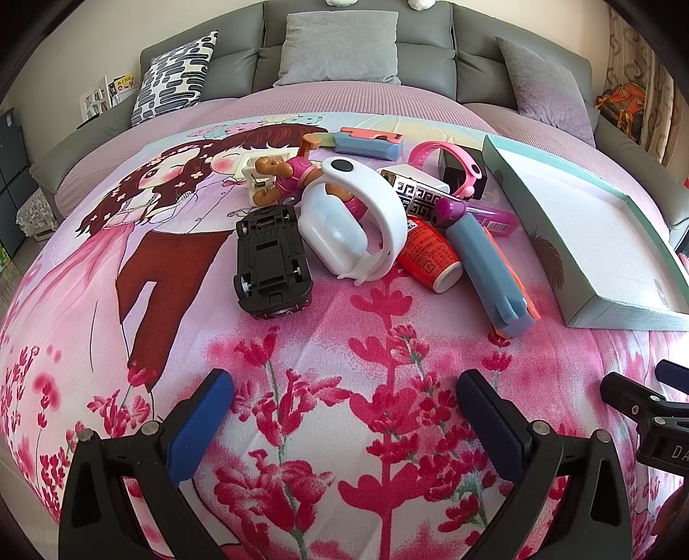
Between the surface at (190, 189) and the surface at (126, 296), the nearer to the camera turns out to be the surface at (126, 296).
The distance between the lens and the surface at (243, 219) is 14.2 centimetres.
Between the surface at (159, 237) and the surface at (186, 438), the one more in the foreground is the surface at (186, 438).
Looking through the camera, the surface at (547, 237) is about 13.5 centimetres away.
Judging by eye, the surface at (554, 335) is 11.4 centimetres from the camera.
